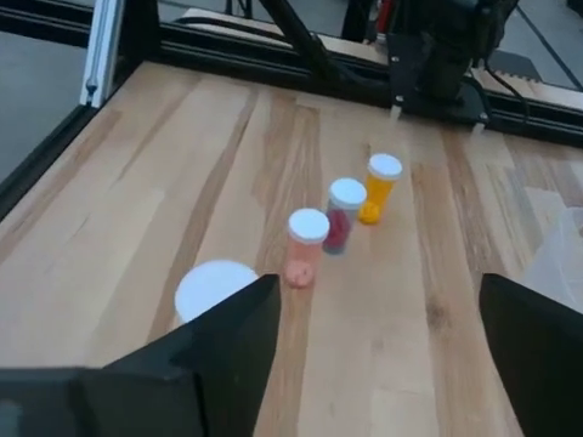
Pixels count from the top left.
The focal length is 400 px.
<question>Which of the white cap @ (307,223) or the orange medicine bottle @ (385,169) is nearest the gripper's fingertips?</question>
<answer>the white cap</answer>
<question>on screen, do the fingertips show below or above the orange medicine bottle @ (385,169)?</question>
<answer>below</answer>
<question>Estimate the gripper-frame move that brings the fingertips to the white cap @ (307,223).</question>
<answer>left: 25 mm; down: 35 mm; forward: 141 mm</answer>
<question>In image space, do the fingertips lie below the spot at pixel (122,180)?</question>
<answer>yes</answer>
